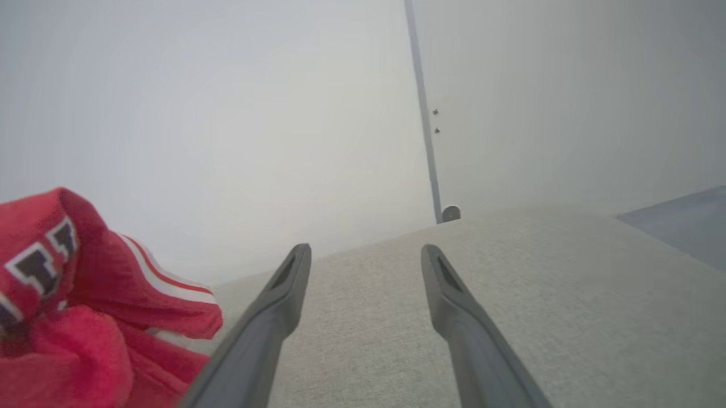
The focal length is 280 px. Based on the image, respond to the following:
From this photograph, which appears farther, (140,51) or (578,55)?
(578,55)

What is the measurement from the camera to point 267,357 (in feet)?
0.230

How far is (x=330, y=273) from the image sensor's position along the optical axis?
358 mm

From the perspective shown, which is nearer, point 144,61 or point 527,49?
point 144,61

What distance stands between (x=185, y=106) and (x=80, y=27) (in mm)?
183

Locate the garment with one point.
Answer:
(74,317)

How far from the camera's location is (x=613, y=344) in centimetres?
19.6

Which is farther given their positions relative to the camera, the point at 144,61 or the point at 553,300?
the point at 144,61

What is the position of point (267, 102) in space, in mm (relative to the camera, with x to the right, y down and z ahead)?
(-161, -175, 484)

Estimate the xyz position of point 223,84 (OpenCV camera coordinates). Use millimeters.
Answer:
(-230, -199, 463)

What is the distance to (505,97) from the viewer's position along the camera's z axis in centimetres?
59.6

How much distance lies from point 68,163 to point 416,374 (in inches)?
25.81

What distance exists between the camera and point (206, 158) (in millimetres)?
508

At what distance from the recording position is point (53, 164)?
1.568 ft

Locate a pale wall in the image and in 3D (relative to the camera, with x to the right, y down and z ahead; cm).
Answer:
(227, 113), at (-23.1, -15.7, 48.2)

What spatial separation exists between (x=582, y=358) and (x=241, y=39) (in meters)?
0.564

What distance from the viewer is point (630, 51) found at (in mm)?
583

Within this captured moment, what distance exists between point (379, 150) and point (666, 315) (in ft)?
1.413

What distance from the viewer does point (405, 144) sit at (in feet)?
1.766
